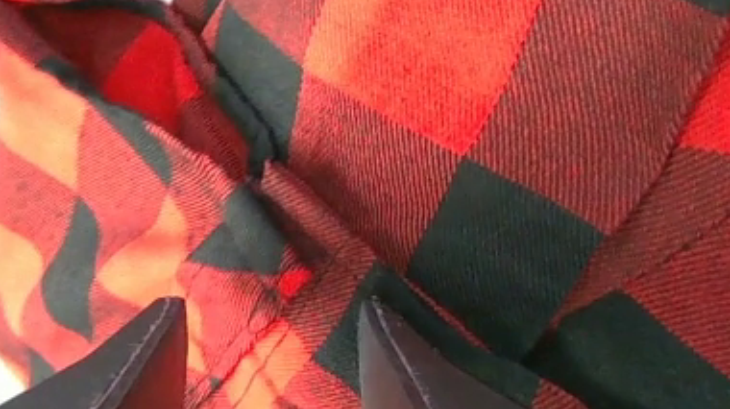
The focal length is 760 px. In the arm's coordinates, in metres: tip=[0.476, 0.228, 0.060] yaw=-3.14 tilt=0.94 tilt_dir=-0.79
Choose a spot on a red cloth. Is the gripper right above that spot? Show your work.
Red cloth: pixel (521, 52)
Spot straight below the gripper: (295, 304)
Offset right in the picture ≈ 0.038 m
Offset up in the picture ≈ 0.051 m
Picture right, in the arm's axes = (cos(yaw), sin(yaw)) = (cos(-3.14), sin(-3.14)) = (-1.000, -0.002)
Picture up, in the arm's axes = (-sin(yaw), cos(yaw)) = (0.002, -1.000)
Move = offset right × picture right + offset up × picture up = 0.038 × (-1.000, -0.002) + 0.051 × (0.002, -1.000) = (-0.038, -0.051) m
Goal = tip + move = (0.476, 0.228) + (-0.038, -0.051) = (0.438, 0.177) m
Distance to move = √((-0.038)² + (-0.051)²) = 0.064 m
Lined up (within 0.02 m)? 0.064 ≥ 0.02, so no
